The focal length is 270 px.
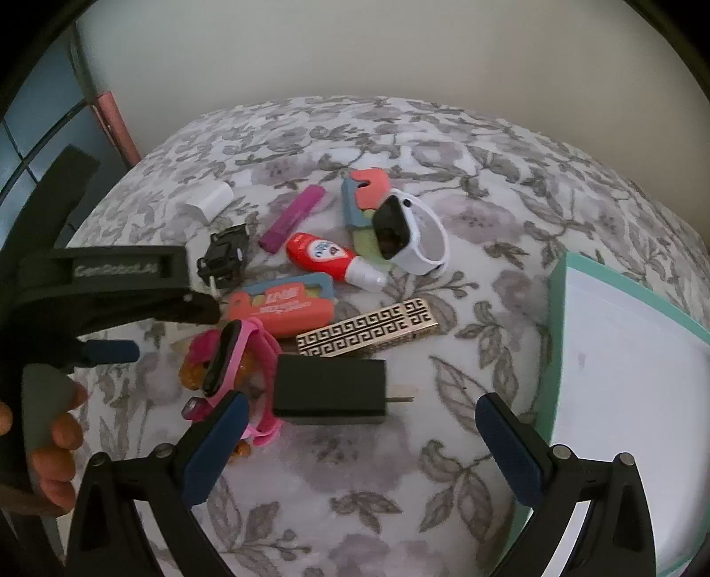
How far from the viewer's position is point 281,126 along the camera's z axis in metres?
0.348

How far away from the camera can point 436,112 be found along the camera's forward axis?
318 millimetres

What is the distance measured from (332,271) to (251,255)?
82 mm

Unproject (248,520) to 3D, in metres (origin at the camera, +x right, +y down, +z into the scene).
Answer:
(-0.065, 0.122, 0.116)

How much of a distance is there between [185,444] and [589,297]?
25.1 centimetres

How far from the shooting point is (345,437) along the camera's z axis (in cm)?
13.8

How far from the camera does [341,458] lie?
0.436 feet

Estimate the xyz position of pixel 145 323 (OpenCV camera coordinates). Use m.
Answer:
(-0.194, 0.009, 0.192)

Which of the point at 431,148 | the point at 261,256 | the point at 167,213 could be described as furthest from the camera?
the point at 167,213

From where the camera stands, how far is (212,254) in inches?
7.10

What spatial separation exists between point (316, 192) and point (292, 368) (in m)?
0.172

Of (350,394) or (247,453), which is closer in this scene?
(350,394)

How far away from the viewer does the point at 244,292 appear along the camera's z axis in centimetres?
16.8

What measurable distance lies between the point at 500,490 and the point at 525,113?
493 millimetres

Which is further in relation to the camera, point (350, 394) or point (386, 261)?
point (386, 261)

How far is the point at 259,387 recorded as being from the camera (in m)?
0.157

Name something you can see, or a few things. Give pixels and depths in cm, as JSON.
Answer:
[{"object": "black charger", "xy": [329, 391], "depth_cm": 11.3}, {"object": "teal-rimmed white tray", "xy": [559, 311], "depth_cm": 13.1}, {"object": "coral case", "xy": [284, 306], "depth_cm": 15.8}, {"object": "gold patterned bar", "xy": [368, 329], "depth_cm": 15.2}, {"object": "white smartwatch", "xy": [413, 235], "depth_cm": 15.0}, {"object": "toy", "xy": [231, 355], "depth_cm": 11.6}]

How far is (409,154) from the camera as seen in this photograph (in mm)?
245
